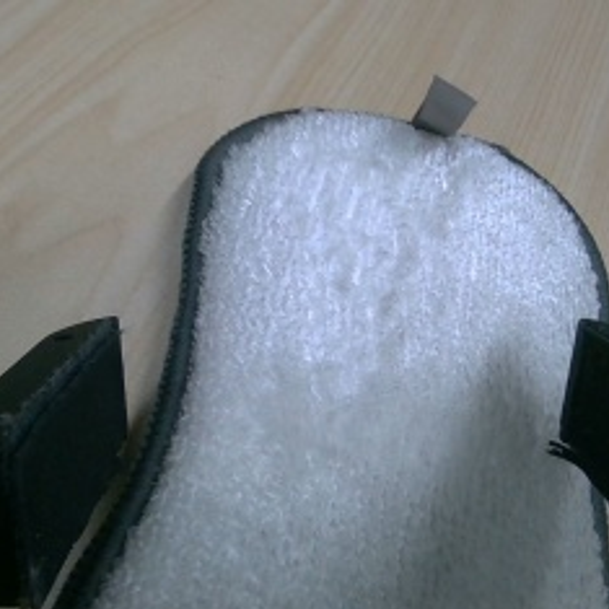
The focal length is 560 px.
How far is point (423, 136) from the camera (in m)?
0.14
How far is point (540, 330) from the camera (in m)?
0.11
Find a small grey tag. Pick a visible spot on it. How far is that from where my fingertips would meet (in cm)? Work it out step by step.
Where the fingertips would meet: pixel (343, 348), depth ≈ 11.4 cm
Small grey tag: pixel (447, 104), depth ≈ 13.6 cm
Forward = object depth − fingertip depth = 13.6 − 11.4 = 2.2 cm
Right of the fingertips ≈ 2.7 cm
Down from the fingertips ≈ -5.8 cm
Total distance = √(forward² + right² + down²) = √(2.2² + 2.7² + (-5.8)²) = 6.8 cm
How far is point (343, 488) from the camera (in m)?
0.09
